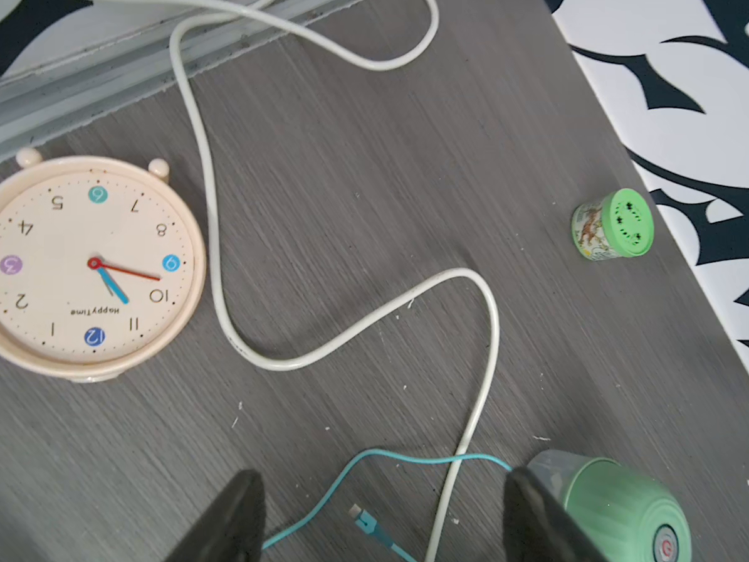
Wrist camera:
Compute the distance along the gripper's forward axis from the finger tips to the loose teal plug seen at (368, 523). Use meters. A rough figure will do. Close to 0.13 m.
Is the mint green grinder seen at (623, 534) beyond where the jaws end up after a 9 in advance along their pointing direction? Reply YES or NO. NO.
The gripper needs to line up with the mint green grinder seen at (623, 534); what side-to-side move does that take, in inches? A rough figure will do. Probably 7 in to the right.
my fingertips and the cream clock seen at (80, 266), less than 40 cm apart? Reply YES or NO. YES.
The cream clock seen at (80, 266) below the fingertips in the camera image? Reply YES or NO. NO.
